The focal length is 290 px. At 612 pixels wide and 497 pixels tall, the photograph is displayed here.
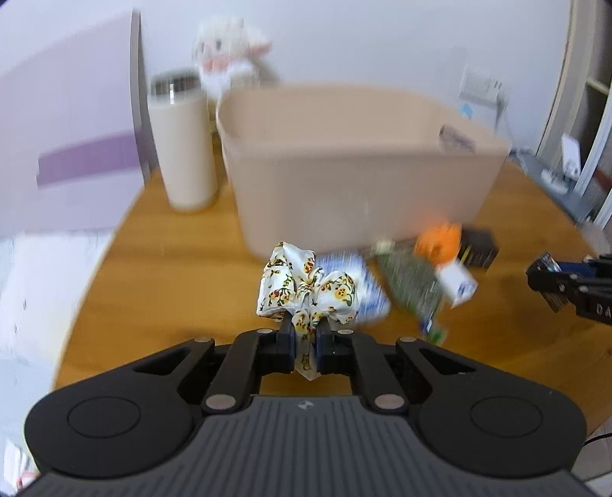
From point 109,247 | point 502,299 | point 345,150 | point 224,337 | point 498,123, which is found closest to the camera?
point 345,150

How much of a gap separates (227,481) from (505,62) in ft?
2.88

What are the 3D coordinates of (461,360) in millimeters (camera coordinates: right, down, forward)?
(49, 35, 75)

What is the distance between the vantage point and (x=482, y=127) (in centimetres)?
26.9

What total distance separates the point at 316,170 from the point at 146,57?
0.59m

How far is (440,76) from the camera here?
54.3cm

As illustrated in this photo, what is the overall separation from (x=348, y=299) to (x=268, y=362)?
0.189 feet

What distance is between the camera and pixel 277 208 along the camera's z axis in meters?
0.20

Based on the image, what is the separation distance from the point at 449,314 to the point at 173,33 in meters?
0.69

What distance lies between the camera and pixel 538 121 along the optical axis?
23.83 inches

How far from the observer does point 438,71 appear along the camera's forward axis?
21.02 inches

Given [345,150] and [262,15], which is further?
[262,15]

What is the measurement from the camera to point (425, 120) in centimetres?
35.3

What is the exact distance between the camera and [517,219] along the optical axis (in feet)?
1.09

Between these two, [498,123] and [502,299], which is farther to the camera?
[498,123]

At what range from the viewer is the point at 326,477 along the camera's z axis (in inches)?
1.48

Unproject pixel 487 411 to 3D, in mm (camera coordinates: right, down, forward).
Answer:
(42, 37, 48)
